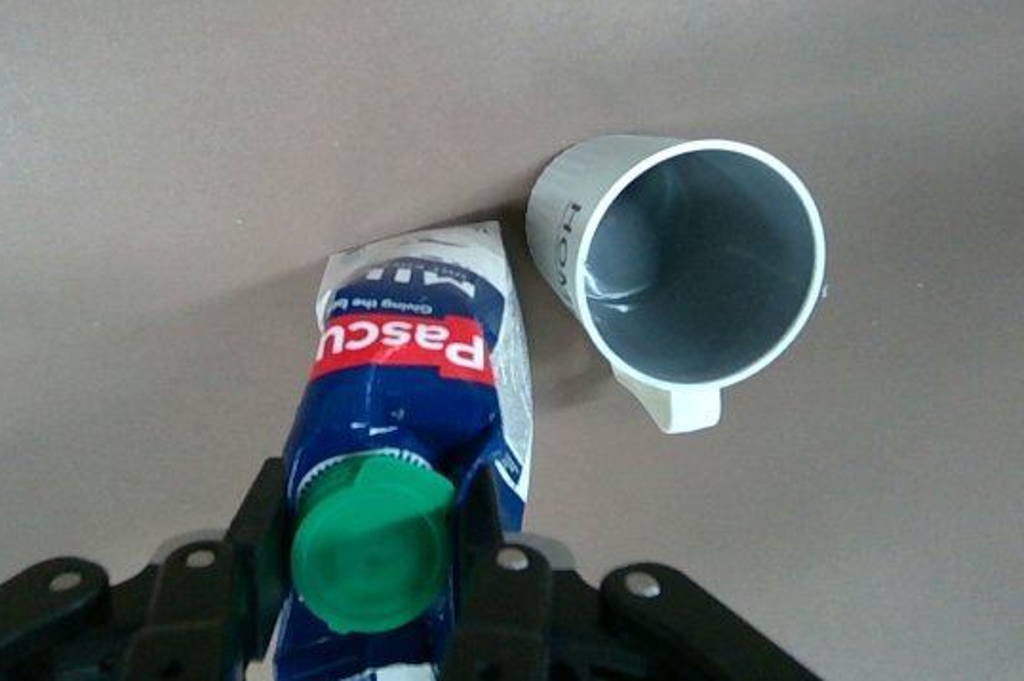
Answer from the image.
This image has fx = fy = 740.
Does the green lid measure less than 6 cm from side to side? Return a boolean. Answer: true
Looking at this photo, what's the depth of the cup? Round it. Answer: approximately 31 cm
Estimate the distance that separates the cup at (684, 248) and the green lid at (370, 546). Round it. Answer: approximately 23 cm
